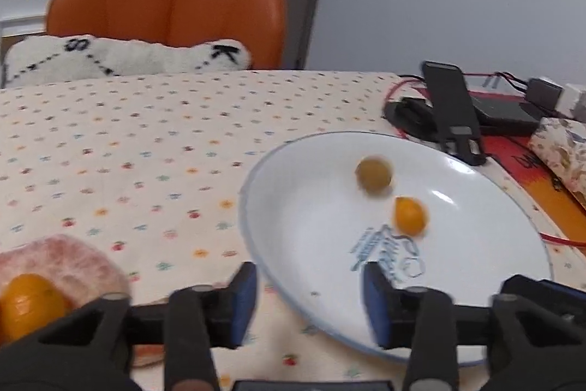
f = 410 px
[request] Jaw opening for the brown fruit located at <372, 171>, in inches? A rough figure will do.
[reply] 1
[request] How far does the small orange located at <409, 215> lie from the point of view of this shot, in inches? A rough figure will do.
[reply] 11
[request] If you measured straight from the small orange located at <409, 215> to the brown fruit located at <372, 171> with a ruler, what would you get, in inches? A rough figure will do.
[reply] 2
